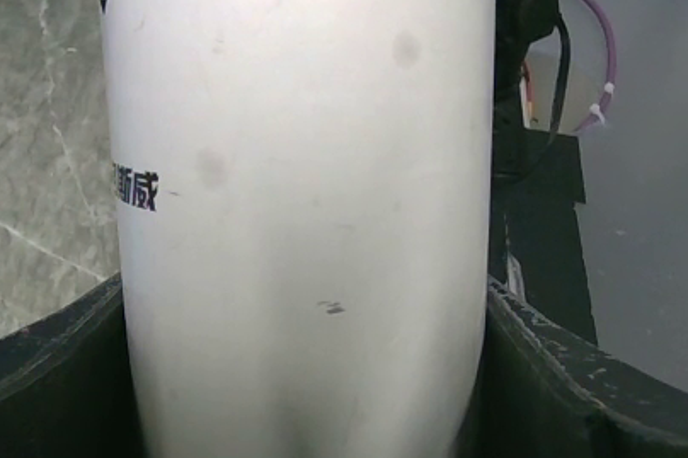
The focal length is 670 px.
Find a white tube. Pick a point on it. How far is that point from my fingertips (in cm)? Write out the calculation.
Where the fingertips would meet: at (318, 281), depth ~ 14.9 cm
White tube: at (300, 62), depth ~ 8.2 cm
Ahead = object depth - fingertip depth = 8.2 - 14.9 = -6.7 cm
Right of the fingertips ~ 0.0 cm
Down from the fingertips ~ -3.5 cm
Straight-line distance = sqrt(ahead**2 + right**2 + down**2) = sqrt((-6.7)**2 + 0.0**2 + (-3.5)**2) = 7.6 cm
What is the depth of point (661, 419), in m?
0.071
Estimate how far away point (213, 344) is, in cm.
9.2
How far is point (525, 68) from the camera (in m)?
0.570
